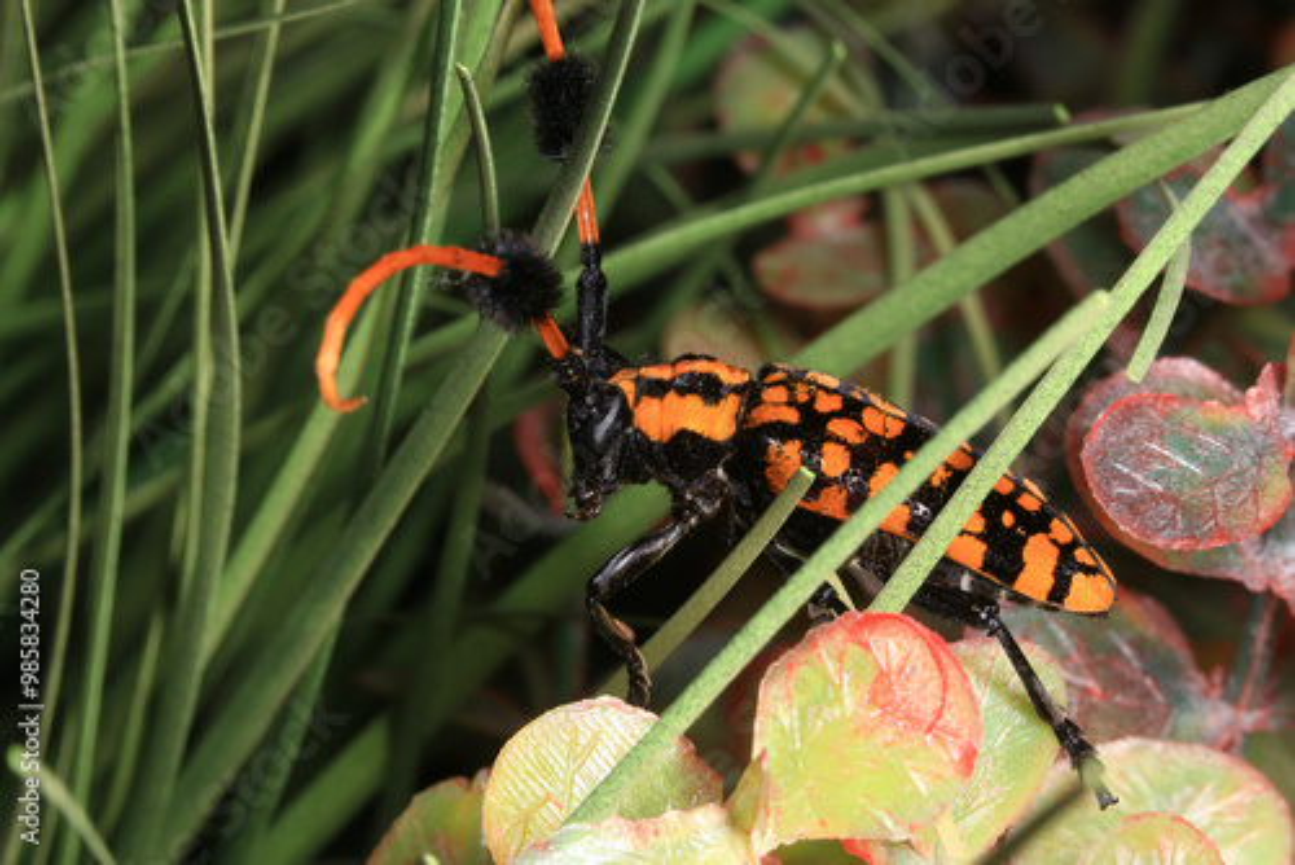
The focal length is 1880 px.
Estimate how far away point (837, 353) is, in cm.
10.2
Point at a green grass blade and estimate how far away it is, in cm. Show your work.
Pixel: (1032, 229)
Endpoints: (804, 363), (1280, 78)
Apparent size = √((1280 - 804)² + (363 - 78)²) = 555 px
True size ≈ 2.8 cm
Depth = focal length × true size / apparent size = 1880 × 2.8 / 555 = 9.5 cm
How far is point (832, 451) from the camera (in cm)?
10.2
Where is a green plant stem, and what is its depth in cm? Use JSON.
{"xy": [1161, 306], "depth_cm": 8.3}
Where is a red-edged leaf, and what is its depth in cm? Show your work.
Pixel: (858, 734)
Endpoints: (752, 835), (949, 651)
Apparent size = √((949 - 752)² + (835 - 651)²) = 270 px
True size ≈ 1.0 cm
Depth = focal length × true size / apparent size = 1880 × 1.0 / 270 = 7.0 cm
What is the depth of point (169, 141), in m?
0.141
